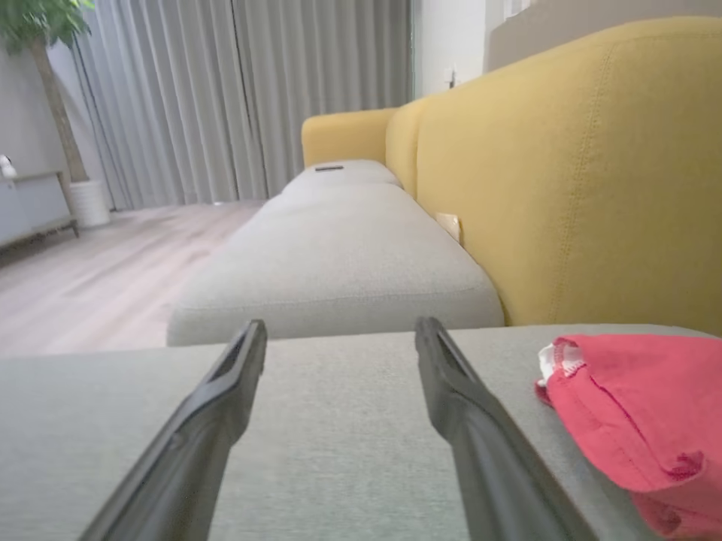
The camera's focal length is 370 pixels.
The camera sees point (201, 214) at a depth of 10 feet.
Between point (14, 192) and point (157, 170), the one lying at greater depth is point (157, 170).
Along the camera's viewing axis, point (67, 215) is 8 feet out.
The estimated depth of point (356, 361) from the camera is 1 foot.
